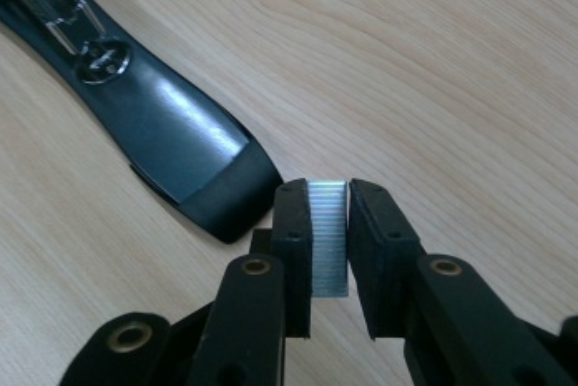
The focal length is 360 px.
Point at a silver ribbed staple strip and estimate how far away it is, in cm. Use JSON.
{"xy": [324, 190], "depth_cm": 11.2}
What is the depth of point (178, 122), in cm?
16.5
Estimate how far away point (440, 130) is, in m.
0.182
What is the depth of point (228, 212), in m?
0.156
